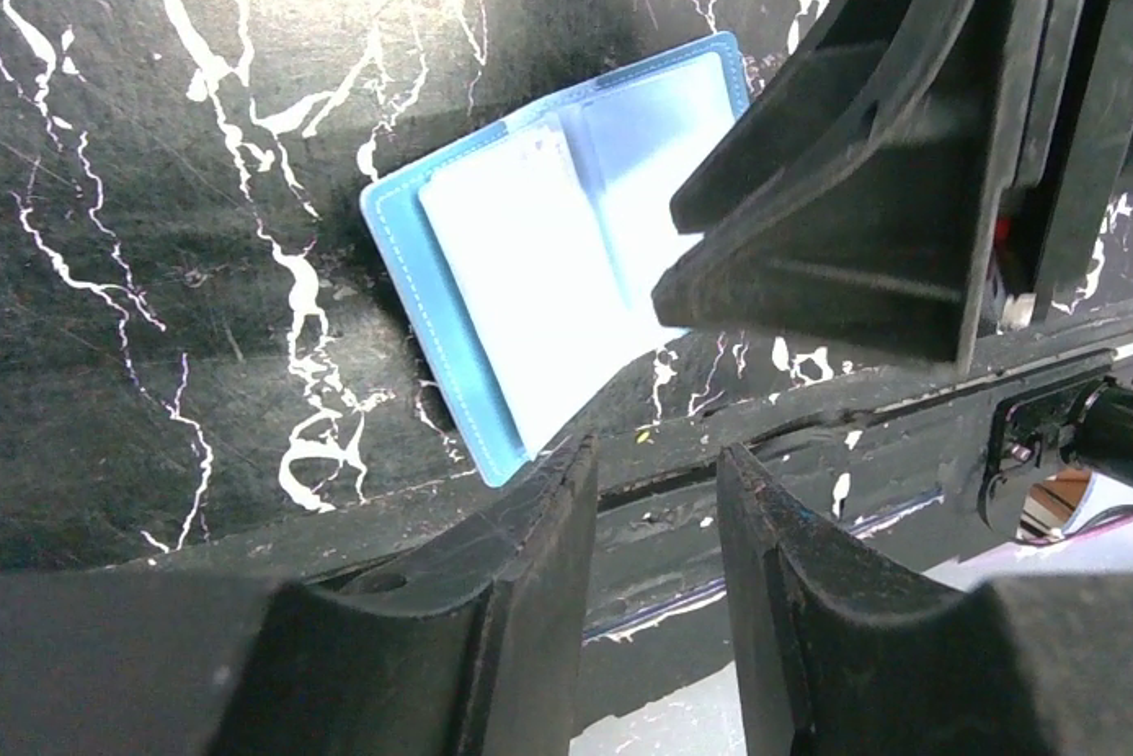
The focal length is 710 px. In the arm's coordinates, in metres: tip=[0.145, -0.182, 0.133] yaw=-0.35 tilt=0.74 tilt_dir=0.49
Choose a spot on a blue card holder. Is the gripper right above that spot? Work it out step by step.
Blue card holder: pixel (531, 242)
Where the gripper would land: (502, 337)
Error right in the picture: about 0.014 m
Error up in the picture: about 0.029 m
Picture right, in the arm's axes = (cos(yaw), sin(yaw)) = (cos(-0.35), sin(-0.35)) = (0.939, -0.343)
Picture up, in the arm's axes = (-sin(yaw), cos(yaw)) = (0.343, 0.939)
Move = error right * picture right + error up * picture up = 0.014 * (0.939, -0.343) + 0.029 * (0.343, 0.939) = (0.023, 0.022) m
Target = tip + move = (0.145, -0.182) + (0.023, 0.022) = (0.168, -0.160) m
Length of the move = sqrt(0.023^2 + 0.022^2) = 0.032 m
Lined up (within 0.02 m)? 0.032 >= 0.02, so no
